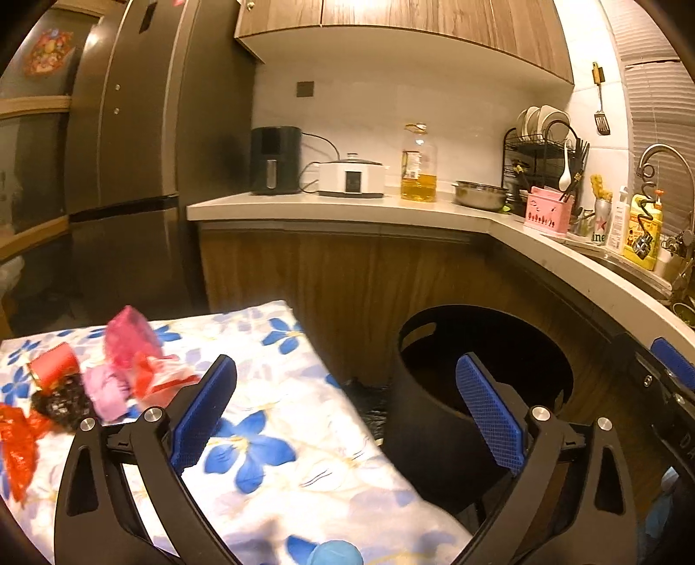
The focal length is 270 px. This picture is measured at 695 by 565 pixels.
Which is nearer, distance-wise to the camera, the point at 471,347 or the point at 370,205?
the point at 471,347

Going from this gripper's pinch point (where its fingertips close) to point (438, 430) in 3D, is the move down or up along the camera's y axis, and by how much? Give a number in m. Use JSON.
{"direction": "down", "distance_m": 0.093}

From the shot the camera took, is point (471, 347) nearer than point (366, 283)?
Yes

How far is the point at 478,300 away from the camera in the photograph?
0.819 metres

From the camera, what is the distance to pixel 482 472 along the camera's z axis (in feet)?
0.632

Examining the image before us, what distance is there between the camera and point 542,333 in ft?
0.945

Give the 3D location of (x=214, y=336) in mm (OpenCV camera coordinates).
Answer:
(-217, 85, 402)

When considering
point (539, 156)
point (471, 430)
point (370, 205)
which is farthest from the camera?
point (539, 156)

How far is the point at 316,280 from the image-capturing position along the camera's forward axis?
84.7 cm

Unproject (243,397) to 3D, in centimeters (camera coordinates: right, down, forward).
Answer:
(-12.2, 13.5, 28.4)

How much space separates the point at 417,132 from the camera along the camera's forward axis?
0.949 meters

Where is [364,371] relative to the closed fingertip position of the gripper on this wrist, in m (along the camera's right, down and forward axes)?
(0.073, 0.299, 0.861)

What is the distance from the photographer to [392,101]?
3.485 feet

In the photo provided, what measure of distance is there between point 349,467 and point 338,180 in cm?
91.4

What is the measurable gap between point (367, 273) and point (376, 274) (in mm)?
29

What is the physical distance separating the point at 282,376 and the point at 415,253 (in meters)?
0.589

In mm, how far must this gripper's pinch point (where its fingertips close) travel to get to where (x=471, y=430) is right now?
138

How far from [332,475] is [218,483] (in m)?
0.104

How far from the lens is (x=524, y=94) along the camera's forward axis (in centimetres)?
93.9

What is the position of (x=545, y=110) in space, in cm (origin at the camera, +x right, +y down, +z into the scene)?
(81.5, -71.2, 68.8)

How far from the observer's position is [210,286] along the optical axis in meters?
0.885

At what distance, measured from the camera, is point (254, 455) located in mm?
207

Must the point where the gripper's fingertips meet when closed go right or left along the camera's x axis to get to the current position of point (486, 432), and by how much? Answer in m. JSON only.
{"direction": "right", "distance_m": 0.051}

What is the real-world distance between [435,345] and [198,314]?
829 mm

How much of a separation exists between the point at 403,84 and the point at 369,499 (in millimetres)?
1456

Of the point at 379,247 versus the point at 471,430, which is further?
the point at 379,247

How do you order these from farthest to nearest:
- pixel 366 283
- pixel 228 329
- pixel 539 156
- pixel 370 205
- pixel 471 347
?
1. pixel 539 156
2. pixel 366 283
3. pixel 370 205
4. pixel 228 329
5. pixel 471 347
